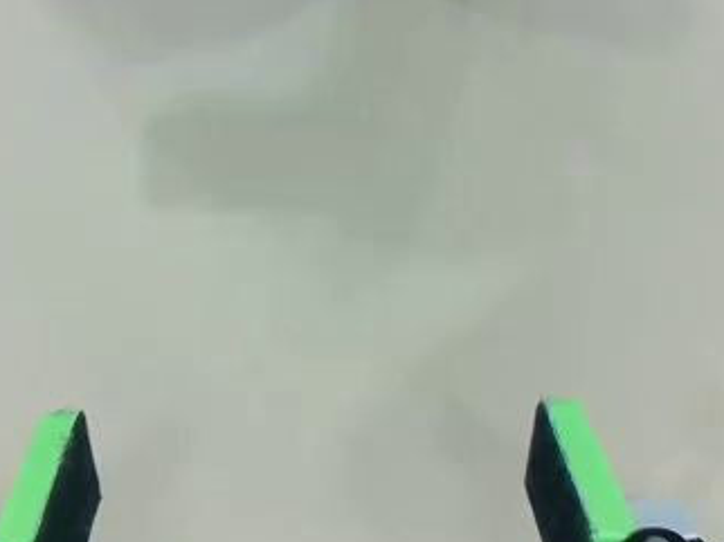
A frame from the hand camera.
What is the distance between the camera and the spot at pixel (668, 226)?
about 26.7 cm

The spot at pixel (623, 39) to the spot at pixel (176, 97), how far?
about 14.2 cm

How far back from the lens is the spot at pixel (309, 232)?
about 25.9 cm

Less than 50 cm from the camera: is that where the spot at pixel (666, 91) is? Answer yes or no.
yes

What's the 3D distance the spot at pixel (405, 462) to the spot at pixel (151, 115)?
about 15.3 cm

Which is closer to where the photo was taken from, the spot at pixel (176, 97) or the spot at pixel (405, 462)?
the spot at pixel (176, 97)

